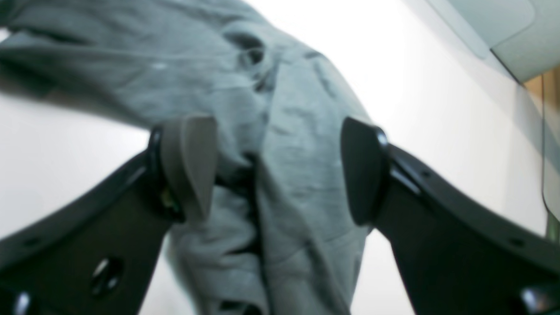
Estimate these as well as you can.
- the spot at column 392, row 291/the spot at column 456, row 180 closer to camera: the spot at column 392, row 291
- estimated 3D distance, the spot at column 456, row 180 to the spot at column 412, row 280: 360 mm
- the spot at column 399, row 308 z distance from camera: 268 mm
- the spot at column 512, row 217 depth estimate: 397 mm
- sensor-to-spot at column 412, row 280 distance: 74 mm
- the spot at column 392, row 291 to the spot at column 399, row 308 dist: 18 mm
